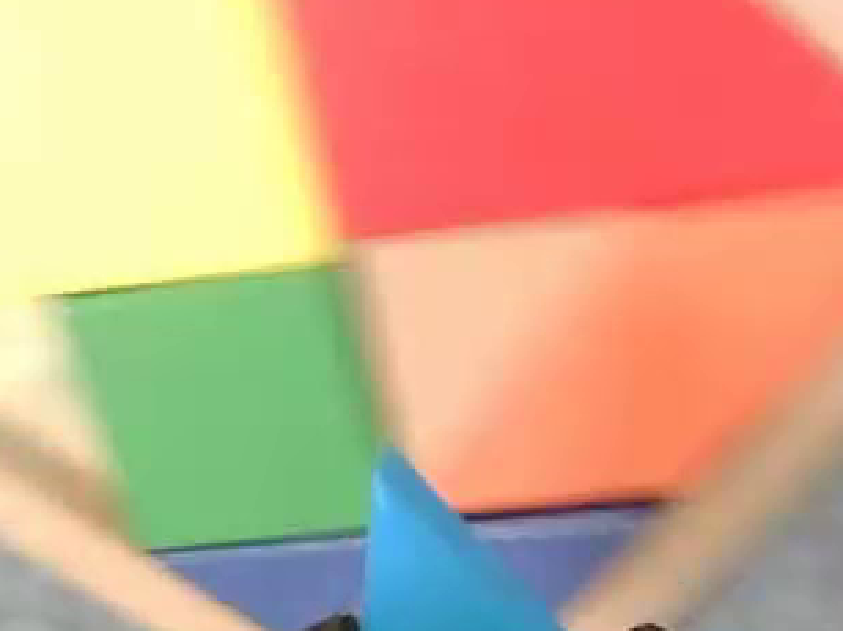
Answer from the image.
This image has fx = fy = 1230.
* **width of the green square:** 3.4 centimeters
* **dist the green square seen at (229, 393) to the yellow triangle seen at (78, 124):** 3.6 centimeters
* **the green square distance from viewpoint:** 15.4 centimeters
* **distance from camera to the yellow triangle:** 14.0 centimeters
